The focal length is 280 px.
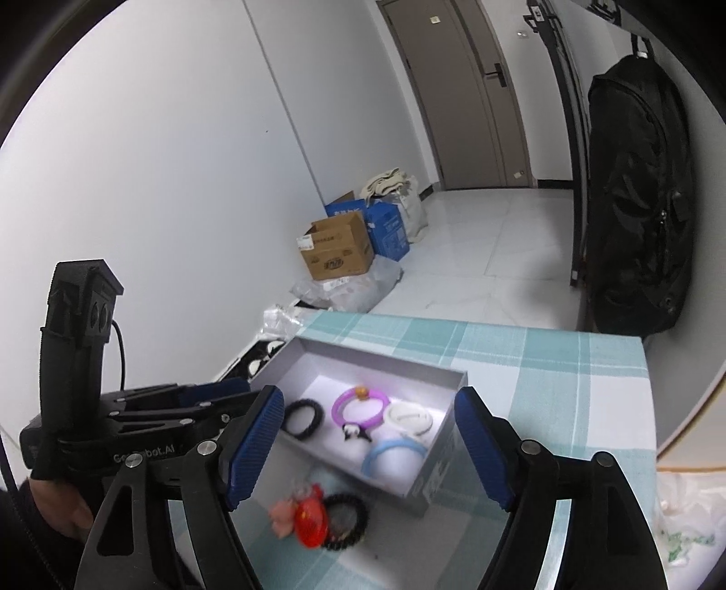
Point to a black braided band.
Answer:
[302, 417]

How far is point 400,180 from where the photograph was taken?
1301 millimetres

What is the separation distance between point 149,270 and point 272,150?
2.330 ft

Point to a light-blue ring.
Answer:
[393,456]

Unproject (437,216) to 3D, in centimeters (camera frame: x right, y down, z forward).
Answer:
(46.5, -68.5, 181.5)

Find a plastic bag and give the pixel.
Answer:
(684,531)

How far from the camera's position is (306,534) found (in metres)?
0.152

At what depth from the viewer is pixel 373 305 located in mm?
1150

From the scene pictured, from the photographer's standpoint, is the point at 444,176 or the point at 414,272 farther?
the point at 444,176

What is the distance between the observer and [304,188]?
1.199 metres

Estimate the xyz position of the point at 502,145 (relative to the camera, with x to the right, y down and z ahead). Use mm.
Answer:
(1059, -1358, 1763)

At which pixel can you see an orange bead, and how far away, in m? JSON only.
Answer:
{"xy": [362, 392], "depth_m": 0.257}

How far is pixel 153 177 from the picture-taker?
0.641 metres

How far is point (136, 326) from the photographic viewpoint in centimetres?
68.5

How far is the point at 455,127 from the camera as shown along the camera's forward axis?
6.125ft

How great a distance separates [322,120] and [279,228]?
680mm

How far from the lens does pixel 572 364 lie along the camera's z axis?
0.214 meters

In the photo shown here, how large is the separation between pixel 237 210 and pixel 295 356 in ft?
2.989

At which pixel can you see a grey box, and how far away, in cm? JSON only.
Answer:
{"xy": [435, 472], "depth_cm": 15.9}

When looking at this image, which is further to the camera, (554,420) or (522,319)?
(522,319)

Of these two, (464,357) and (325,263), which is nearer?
(464,357)

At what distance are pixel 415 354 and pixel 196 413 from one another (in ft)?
0.754

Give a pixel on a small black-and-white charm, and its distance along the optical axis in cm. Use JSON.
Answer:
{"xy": [353, 430], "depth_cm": 22.1}
